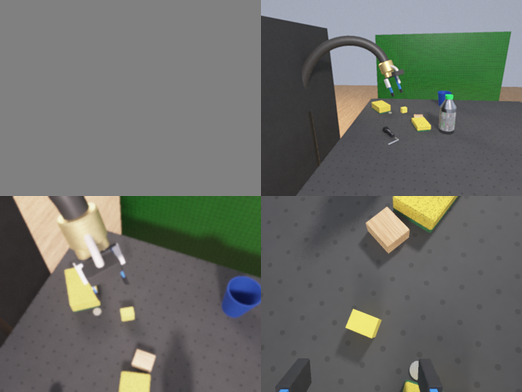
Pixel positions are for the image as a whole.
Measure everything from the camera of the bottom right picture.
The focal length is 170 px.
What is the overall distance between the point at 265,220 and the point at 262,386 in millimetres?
218

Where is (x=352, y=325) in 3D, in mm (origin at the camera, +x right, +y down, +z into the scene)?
(-40, 32, 181)

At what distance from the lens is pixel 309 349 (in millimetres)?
205

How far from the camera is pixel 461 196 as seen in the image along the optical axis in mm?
232

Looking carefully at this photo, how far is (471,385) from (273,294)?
257 millimetres

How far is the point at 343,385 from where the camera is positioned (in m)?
0.196

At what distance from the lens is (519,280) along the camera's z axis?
8.18 inches

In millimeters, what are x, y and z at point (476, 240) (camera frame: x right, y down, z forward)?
(106, -67, 219)

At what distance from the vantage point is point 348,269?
221 mm

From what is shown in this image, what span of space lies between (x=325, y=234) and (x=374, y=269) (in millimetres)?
85

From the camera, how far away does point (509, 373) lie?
0.625ft

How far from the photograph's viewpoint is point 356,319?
0.596 ft

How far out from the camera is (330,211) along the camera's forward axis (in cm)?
23.8
